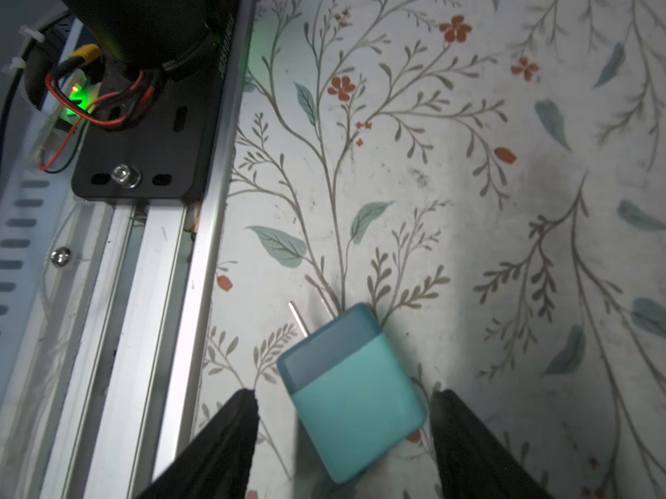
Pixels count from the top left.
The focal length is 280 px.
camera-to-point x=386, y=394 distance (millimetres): 99
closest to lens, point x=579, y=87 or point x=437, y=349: point x=437, y=349
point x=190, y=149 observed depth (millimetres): 155
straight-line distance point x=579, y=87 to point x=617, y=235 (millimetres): 80
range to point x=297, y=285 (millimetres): 138
